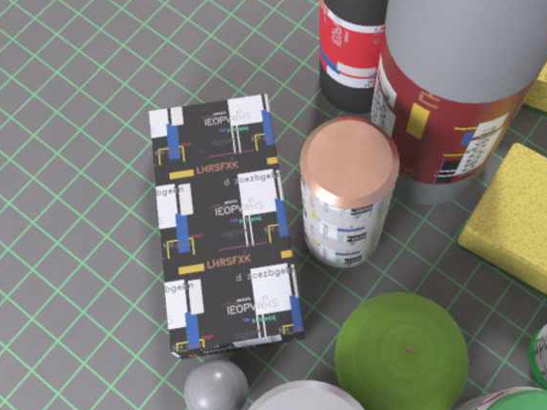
Would you say the can at pixel (346, 189) lies more than 20 cm from where the camera is?
yep

Check whether the distance from the camera to the ball at pixel (216, 391) exceeds 20 cm.
yep

From this vantage point, how far off is the point at (89, 47)?
55.1 cm

Let me check the distance from the point at (340, 0) to the can at pixel (346, 189).
11.8 cm

Give me the direct distance from the ball at pixel (216, 391) to the point at (410, 133).
19.3 cm

Is it the case that the point at (410, 133) is closer to the camera than the point at (255, 359)?
yep

